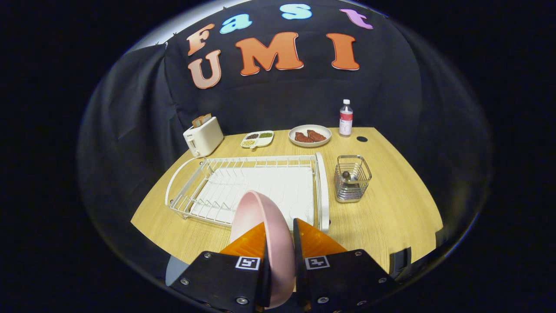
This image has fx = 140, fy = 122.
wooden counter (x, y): 391,217
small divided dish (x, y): 258,140
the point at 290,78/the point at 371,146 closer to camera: the point at 371,146
